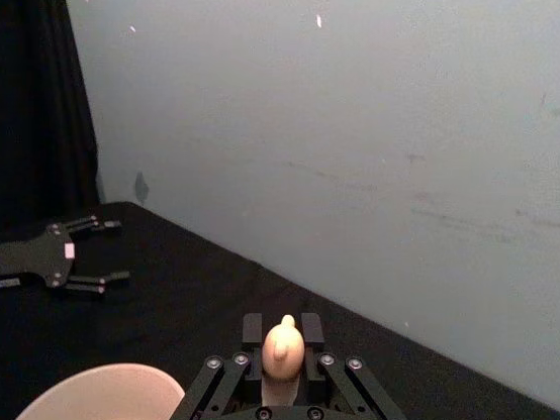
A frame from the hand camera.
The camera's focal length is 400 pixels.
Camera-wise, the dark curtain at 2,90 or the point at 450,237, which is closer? point at 450,237
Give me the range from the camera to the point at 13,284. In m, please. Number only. 0.373
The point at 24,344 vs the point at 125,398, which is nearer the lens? point at 125,398
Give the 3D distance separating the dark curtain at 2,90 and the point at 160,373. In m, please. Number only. 0.815
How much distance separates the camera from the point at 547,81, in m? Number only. 0.330
